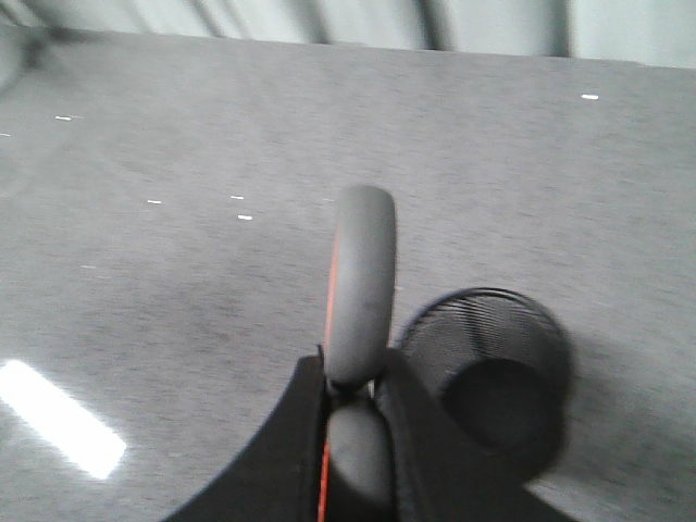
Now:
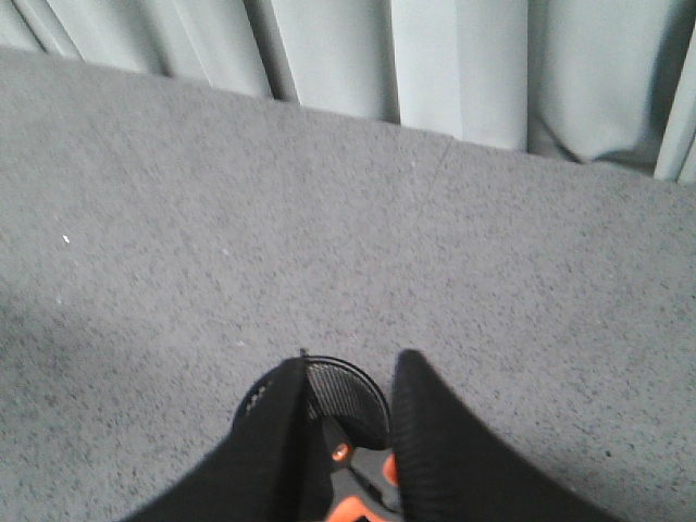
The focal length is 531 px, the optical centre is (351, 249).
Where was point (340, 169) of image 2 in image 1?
[502, 110]
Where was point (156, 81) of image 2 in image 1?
[315, 49]
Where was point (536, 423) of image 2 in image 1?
out of view
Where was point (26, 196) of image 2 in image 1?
[204, 161]
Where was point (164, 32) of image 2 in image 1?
out of view
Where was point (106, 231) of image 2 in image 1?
[271, 187]
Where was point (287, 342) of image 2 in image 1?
[447, 285]
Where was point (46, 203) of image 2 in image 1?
[220, 166]
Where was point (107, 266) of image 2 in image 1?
[272, 218]
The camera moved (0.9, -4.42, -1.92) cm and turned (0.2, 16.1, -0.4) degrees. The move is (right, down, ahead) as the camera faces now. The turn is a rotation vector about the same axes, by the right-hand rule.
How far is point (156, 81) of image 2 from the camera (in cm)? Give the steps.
Match in image 1: (315, 49)
Lens distortion: small
Corrected for the turn = (315, 49) rotated by (-0.2, -16.1, 0.4) degrees = (160, 38)
Disparity in y = 38 - 81 = -43 px
Pixels from centre = 38 - 249 = -211 px
Depth = (focal length · move down - pixels from centre · move ahead) / disparity = (531 · (-4.42) - (-211) · (-1.92)) / (-43) = (-2347.02 - 405.12) / (-43) = -2752.14 / (-43) = 64.0 cm
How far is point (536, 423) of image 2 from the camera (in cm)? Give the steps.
Match in image 1: out of view, so can't triangulate
Estimated depth ≈ 36.5 cm
